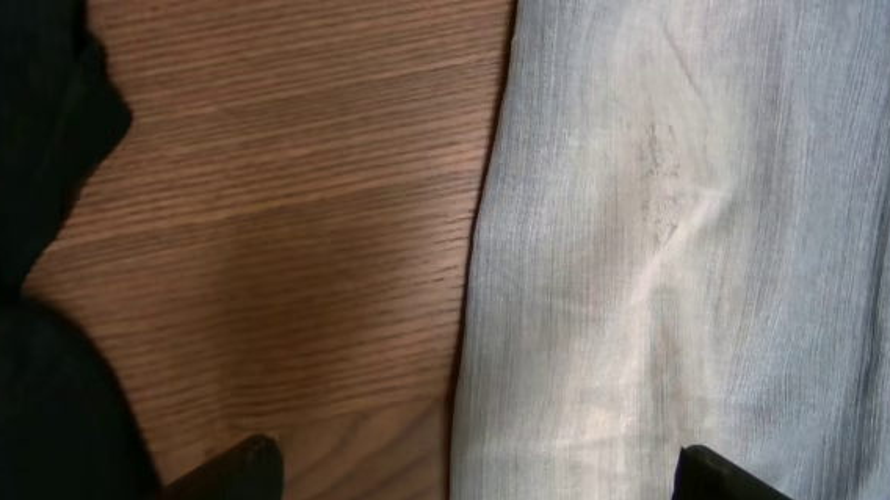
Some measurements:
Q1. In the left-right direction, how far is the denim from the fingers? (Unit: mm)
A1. right by 109 millimetres

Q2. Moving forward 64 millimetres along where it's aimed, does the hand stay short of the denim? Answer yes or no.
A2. yes

